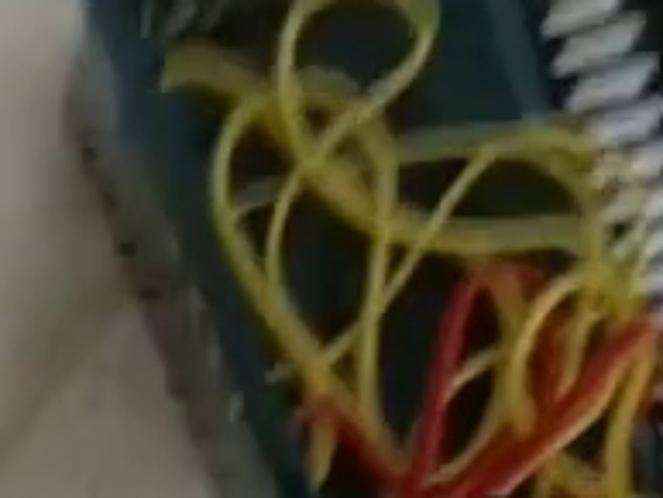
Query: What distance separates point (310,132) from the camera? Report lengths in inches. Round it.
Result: Estimated at 7 in.
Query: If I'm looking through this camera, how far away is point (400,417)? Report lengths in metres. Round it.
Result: Looks like 0.18 m.
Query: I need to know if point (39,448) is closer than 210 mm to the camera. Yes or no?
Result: Yes.
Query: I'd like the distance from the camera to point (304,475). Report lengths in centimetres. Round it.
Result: It's 12 cm away.
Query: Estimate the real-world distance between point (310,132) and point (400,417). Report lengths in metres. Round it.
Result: The distance is about 0.05 m.
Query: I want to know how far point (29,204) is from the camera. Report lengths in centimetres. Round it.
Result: Point (29,204) sits about 16 cm away.
